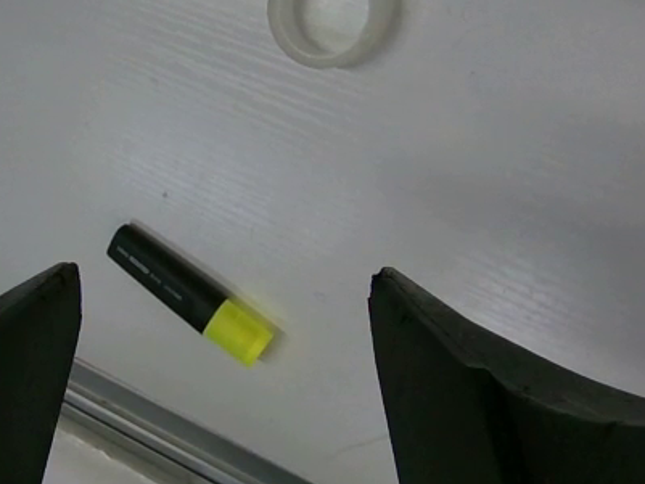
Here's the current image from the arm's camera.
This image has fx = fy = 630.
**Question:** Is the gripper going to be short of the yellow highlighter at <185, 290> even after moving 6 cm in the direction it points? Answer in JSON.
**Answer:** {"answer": true}

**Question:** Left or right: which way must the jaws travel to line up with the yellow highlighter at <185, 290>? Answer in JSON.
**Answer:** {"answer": "left"}

